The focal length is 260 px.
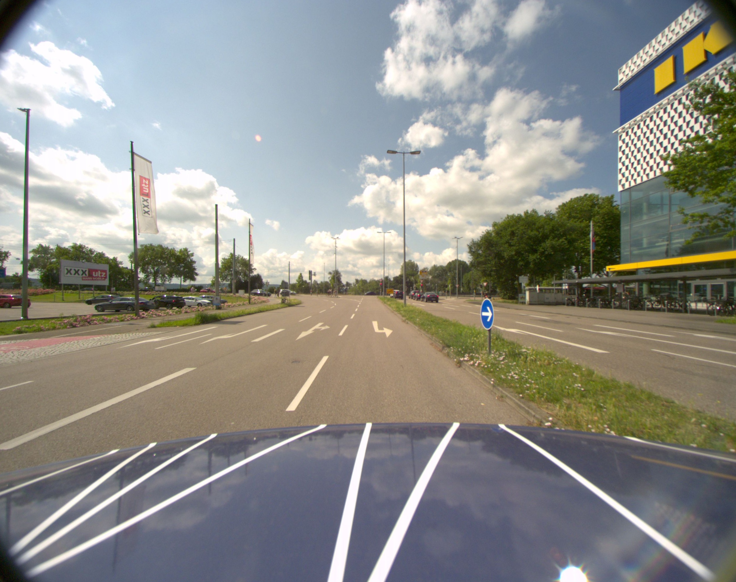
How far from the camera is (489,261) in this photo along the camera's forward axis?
3295 cm

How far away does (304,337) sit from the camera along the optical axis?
9.86 metres

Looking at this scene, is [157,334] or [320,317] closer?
[157,334]

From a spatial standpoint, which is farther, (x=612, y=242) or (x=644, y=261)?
(x=612, y=242)

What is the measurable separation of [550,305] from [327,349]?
2943 centimetres

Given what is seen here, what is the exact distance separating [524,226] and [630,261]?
60.8 ft

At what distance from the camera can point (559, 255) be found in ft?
89.6

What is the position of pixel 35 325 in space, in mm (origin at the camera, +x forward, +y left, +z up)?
(14181, 18344, -1724)

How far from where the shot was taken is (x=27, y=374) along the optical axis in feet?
20.8

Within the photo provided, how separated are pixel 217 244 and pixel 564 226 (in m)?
35.1

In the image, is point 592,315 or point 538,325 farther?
point 592,315

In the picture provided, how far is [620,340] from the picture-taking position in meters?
8.87

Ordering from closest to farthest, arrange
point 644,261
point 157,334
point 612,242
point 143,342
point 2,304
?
point 143,342 → point 157,334 → point 2,304 → point 644,261 → point 612,242

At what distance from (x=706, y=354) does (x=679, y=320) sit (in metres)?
11.8

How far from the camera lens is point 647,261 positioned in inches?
1267

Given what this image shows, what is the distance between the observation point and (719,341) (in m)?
9.22

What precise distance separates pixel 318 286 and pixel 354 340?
177 feet

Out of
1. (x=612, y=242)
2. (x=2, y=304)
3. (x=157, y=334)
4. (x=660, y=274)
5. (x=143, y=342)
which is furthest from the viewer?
(x=612, y=242)

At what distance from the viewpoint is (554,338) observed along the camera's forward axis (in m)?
9.03

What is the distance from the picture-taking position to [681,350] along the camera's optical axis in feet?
24.0

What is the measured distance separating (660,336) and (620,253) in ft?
210

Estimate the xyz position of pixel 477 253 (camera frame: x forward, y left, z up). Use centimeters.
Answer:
(3449, -1447, 542)

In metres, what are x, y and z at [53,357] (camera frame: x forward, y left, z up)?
(8.22, 10.03, -2.00)
